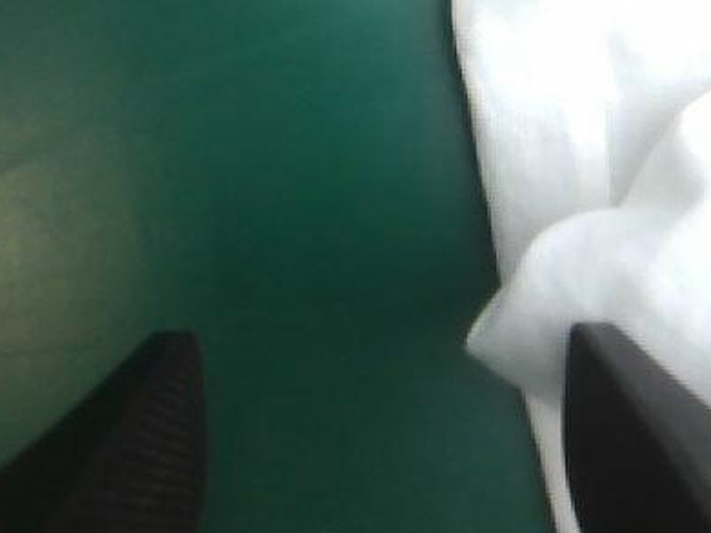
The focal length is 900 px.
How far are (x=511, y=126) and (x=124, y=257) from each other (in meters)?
0.070

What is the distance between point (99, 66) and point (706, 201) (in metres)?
0.102

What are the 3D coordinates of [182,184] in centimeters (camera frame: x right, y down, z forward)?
(-2.9, -1.4, 15.3)

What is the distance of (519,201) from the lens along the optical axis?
0.150 metres

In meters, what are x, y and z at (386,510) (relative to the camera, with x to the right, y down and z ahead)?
(0.006, 0.043, 0.168)

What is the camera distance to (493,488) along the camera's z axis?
0.166 meters

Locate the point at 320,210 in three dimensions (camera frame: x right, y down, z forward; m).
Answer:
(-0.006, -0.010, 0.154)

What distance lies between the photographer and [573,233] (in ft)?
0.489

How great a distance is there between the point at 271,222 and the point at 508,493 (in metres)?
0.064

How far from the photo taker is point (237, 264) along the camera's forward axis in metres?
0.157

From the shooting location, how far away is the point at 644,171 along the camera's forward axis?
0.479ft

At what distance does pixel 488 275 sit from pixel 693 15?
2.15 inches

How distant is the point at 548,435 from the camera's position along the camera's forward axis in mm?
163

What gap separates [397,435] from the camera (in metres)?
0.164

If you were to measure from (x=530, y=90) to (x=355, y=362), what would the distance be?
0.056 m

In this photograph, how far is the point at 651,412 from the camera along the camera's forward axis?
93 millimetres

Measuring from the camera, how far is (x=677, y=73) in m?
0.142

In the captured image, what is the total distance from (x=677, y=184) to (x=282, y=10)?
7.1 centimetres
